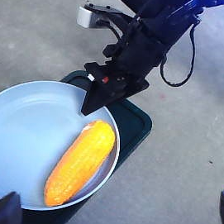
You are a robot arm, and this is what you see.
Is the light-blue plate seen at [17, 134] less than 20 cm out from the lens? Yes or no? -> No
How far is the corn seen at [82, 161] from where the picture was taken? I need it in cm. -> Estimated at 48.8 cm.
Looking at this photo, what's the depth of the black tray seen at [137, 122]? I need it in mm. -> 582 mm or so.
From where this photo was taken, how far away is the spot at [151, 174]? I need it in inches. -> It's roughly 21.1 in from the lens.
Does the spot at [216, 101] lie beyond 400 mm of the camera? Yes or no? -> Yes
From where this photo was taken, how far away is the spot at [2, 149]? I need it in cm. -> Roughly 52.6 cm from the viewpoint.
